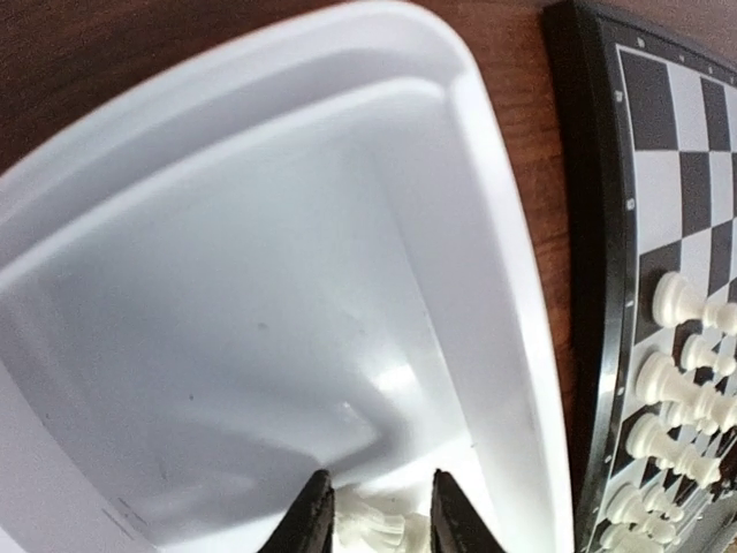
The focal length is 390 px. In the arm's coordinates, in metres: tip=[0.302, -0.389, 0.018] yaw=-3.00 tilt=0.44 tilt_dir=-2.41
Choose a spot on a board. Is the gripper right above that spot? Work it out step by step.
Board: at (646, 100)
Going straight down, the gripper lands at: (374, 475)
Error right in the image ~ 0.083 m
Error up in the image ~ 0.109 m
Image right, in the arm's axes = (cos(yaw), sin(yaw)) = (cos(-3.00), sin(-3.00)) = (-0.990, -0.141)
Image up, in the arm's axes = (-sin(yaw), cos(yaw)) = (0.141, -0.990)
Move = error right * image right + error up * image up = 0.083 * (-0.990, -0.141) + 0.109 * (0.141, -0.990) = (-0.067, -0.120) m
Target = tip + move = (0.302, -0.389) + (-0.067, -0.120) = (0.235, -0.509) m
Distance to move = sqrt((-0.067)**2 + (-0.120)**2) = 0.137 m
Lined up (within 0.02 m)? 0.137 >= 0.02, so no
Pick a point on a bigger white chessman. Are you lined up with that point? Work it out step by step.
Bigger white chessman: at (661, 383)
Going straight down, the gripper lands at: (374, 475)
Error right in the image ~ 0.097 m
Error up in the image ~ 0.016 m
Image right, in the arm's axes = (cos(yaw), sin(yaw)) = (cos(-3.00), sin(-3.00)) = (-0.990, -0.141)
Image up, in the arm's axes = (-sin(yaw), cos(yaw)) = (0.141, -0.990)
Move = error right * image right + error up * image up = 0.097 * (-0.990, -0.141) + 0.016 * (0.141, -0.990) = (-0.094, -0.030) m
Target = tip + move = (0.302, -0.389) + (-0.094, -0.030) = (0.208, -0.419) m
Distance to move = sqrt((-0.094)**2 + (-0.030)**2) = 0.099 m
Lined up (within 0.02 m)? 0.099 >= 0.02, so no
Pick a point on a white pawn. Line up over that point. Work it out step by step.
White pawn: at (697, 354)
Going straight down, the gripper lands at: (374, 475)
Error right in the image ~ 0.134 m
Error up in the image ~ 0.019 m
Image right, in the arm's axes = (cos(yaw), sin(yaw)) = (cos(-3.00), sin(-3.00)) = (-0.990, -0.141)
Image up, in the arm's axes = (-sin(yaw), cos(yaw)) = (0.141, -0.990)
Move = error right * image right + error up * image up = 0.134 * (-0.990, -0.141) + 0.019 * (0.141, -0.990) = (-0.130, -0.038) m
Target = tip + move = (0.302, -0.389) + (-0.130, -0.038) = (0.172, -0.427) m
Distance to move = sqrt((-0.130)**2 + (-0.038)**2) = 0.135 m
Lined up to begin with (within 0.02 m)? 0.135 >= 0.02, so no
